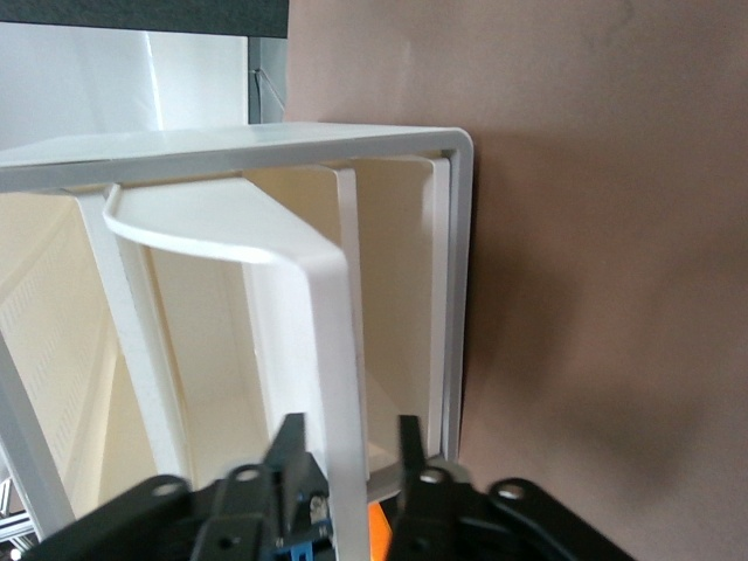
> how far is the hand from the drawer handle at <333, 316> at the finger tips
Roughly 6.4 cm
